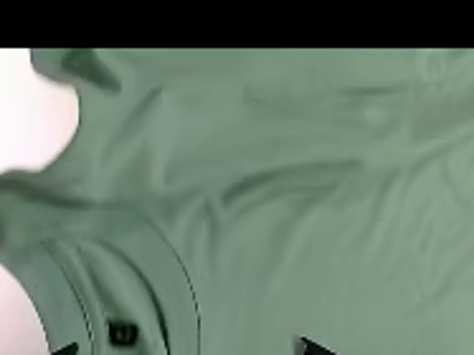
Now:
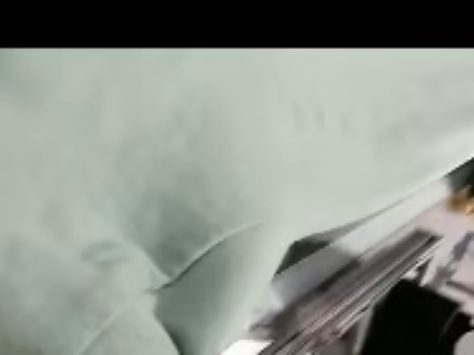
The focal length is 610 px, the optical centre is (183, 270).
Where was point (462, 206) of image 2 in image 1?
out of view
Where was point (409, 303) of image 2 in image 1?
out of view
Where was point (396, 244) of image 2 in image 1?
out of view
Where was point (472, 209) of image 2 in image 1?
out of view
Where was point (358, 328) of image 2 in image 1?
out of view
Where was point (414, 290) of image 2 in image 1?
out of view
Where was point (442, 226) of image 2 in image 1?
out of view
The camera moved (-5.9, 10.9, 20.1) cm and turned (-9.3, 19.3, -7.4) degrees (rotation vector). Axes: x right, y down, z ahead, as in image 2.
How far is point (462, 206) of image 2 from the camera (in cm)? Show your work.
Match in image 1: out of view, so can't triangulate
Estimated depth ≈ 91.2 cm
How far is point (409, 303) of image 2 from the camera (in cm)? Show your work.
Match in image 1: out of view, so can't triangulate
Estimated depth ≈ 67.1 cm
